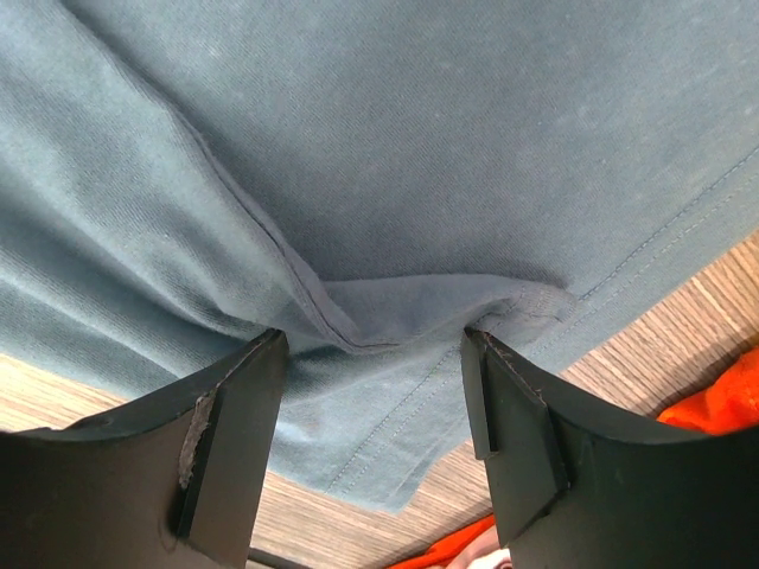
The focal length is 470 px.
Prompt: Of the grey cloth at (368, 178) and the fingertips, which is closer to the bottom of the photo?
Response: The fingertips.

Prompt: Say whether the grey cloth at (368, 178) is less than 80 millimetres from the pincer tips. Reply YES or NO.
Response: YES.

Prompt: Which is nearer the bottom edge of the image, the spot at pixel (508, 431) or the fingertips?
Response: The spot at pixel (508, 431).

